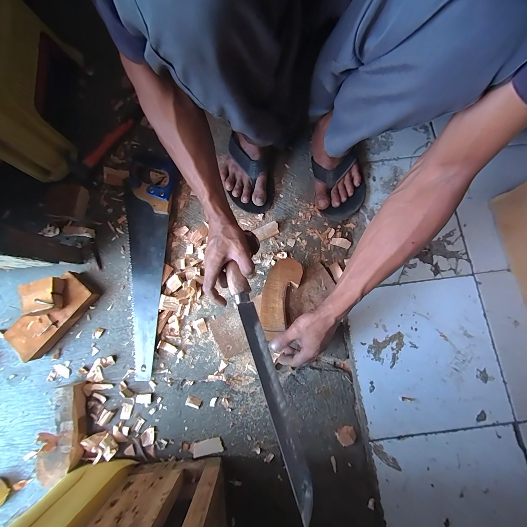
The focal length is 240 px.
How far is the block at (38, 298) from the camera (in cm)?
47.7
